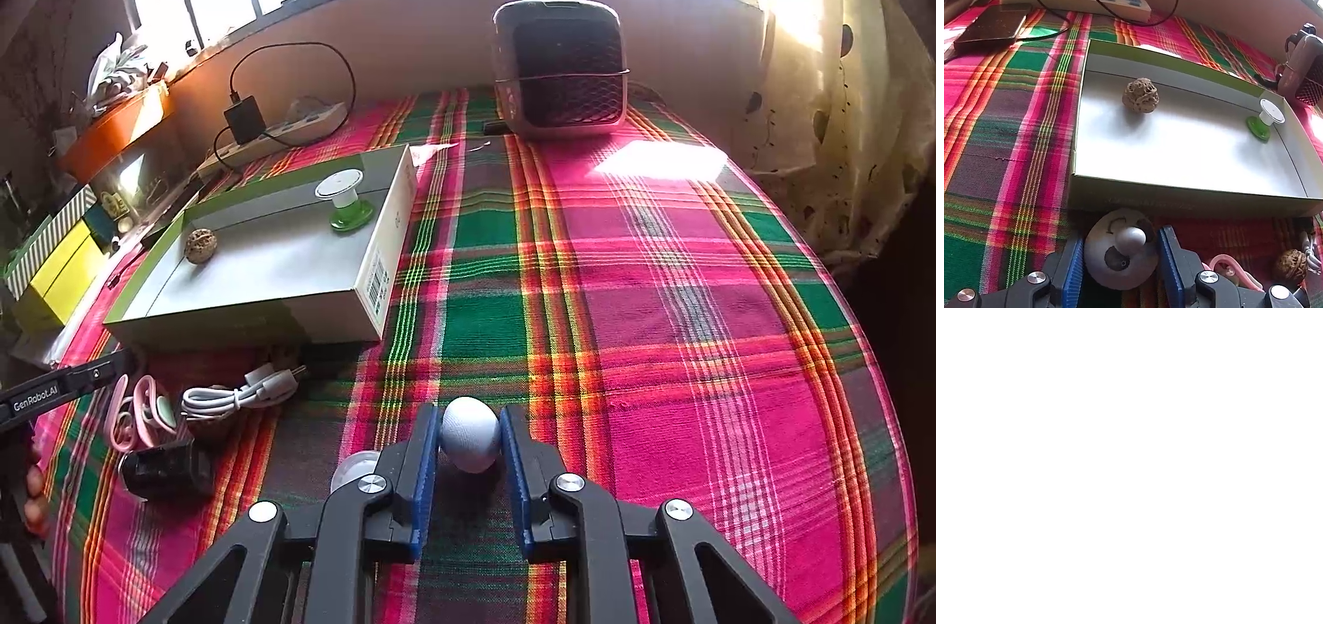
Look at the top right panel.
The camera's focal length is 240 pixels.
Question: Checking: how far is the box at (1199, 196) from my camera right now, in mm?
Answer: I'd say 127 mm.

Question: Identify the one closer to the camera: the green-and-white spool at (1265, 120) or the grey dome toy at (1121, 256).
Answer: The grey dome toy is nearer.

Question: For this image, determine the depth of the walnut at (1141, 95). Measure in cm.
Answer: Looks like 18.2 cm.

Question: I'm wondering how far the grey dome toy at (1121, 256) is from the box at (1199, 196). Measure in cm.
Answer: 5.5 cm or so.

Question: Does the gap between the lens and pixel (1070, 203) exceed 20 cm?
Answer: no

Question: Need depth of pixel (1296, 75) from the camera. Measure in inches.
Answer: I'd say 12.2 in.

